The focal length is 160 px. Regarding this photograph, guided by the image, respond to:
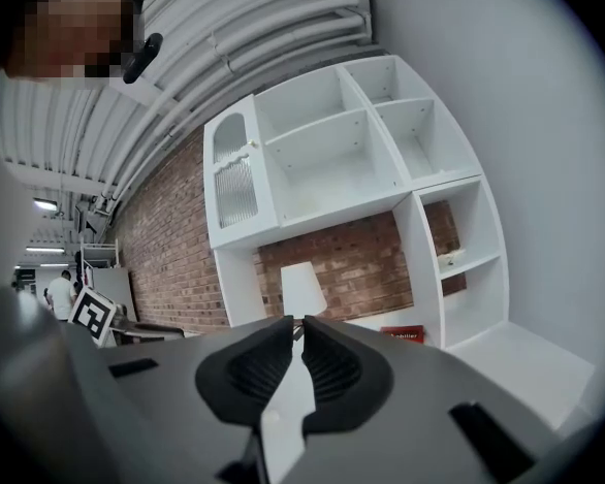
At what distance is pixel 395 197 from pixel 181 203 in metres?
1.506

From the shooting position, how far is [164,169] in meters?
1.275

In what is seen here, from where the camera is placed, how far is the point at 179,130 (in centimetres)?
107.0

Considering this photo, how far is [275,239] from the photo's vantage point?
71.3cm

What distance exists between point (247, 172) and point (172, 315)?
150.7 centimetres

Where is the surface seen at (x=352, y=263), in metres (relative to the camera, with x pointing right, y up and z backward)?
(0.238, -0.104, -0.725)

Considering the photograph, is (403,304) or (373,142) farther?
(403,304)

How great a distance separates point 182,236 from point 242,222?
0.973 metres

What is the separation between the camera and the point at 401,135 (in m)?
0.585

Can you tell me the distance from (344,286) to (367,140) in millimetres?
658

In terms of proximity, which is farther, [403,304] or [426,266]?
[403,304]

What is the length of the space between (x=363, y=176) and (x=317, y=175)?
21.7cm

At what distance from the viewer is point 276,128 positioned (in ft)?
2.466

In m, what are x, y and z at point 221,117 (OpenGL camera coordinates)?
(-0.394, 0.611, -0.586)

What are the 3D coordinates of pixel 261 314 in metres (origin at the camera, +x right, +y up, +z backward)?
(-0.202, -0.363, -0.731)

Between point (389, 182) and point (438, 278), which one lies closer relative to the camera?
point (438, 278)

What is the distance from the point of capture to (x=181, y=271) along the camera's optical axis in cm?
108.6

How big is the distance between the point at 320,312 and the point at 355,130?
0.698m

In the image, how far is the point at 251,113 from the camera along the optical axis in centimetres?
52.9

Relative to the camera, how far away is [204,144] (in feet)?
1.972

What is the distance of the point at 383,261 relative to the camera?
686 millimetres

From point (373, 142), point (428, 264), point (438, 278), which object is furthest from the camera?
point (373, 142)

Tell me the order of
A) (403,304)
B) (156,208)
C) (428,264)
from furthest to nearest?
(156,208) → (403,304) → (428,264)
